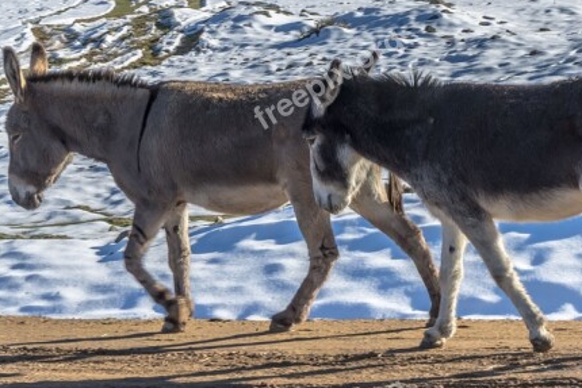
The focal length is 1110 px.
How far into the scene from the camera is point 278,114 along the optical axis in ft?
28.4

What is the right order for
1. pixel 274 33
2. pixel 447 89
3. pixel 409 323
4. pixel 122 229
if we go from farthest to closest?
1. pixel 274 33
2. pixel 122 229
3. pixel 409 323
4. pixel 447 89

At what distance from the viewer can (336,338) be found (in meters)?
8.53

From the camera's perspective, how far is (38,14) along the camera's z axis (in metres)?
28.5

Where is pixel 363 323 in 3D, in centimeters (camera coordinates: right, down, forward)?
(59, 106, 914)

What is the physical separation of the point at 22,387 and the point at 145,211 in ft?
6.75

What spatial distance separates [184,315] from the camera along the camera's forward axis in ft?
30.2

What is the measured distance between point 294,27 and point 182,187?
46.0 ft

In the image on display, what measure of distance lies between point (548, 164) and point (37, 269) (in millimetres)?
6587

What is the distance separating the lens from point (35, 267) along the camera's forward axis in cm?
1183

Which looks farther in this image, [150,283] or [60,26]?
[60,26]

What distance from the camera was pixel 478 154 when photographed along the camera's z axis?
7.10m

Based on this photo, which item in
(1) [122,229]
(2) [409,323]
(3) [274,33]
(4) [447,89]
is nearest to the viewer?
(4) [447,89]

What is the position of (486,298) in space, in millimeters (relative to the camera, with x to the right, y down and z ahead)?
(1703, 908, 9665)

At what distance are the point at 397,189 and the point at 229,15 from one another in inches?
636

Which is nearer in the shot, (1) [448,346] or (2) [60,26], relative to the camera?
(1) [448,346]

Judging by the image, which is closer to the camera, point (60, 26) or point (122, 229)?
point (122, 229)

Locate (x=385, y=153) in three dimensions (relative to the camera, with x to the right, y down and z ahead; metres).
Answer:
(0.65, -0.28, 7.63)

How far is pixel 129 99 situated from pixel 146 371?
2777 mm

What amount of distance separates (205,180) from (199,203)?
25 cm

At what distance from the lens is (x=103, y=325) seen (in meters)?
9.87

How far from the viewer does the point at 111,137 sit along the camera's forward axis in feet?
31.4

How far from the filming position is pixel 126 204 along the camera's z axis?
14.1 meters
